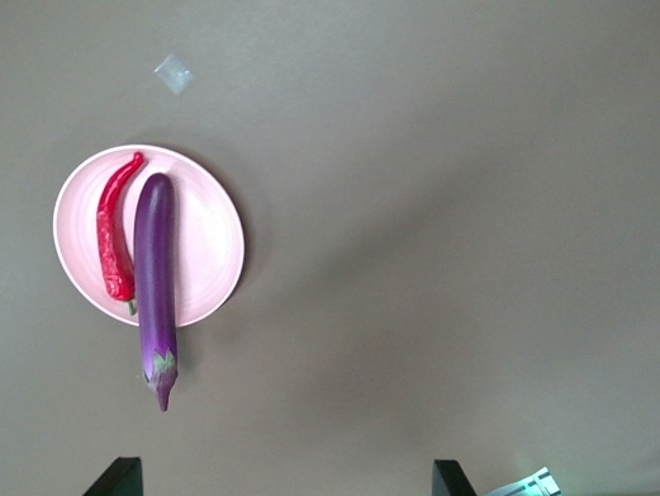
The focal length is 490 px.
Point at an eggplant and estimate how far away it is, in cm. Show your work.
Location: (155, 225)
Opposite edges: (154, 174), (156, 396)
Apparent span = sqrt((156 - 154)**2 + (396 - 174)**2) = 222 px
Real span ~ 22.7 cm
Distance = focal length * real span / apparent span = 490 * 22.7 / 222 = 50.1 cm
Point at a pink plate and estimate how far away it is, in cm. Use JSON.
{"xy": [210, 235], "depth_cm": 52.8}
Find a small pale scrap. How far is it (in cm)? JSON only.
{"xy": [171, 70], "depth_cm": 47.4}
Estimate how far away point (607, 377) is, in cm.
58.8
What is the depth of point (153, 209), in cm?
48.0
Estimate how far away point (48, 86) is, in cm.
48.0
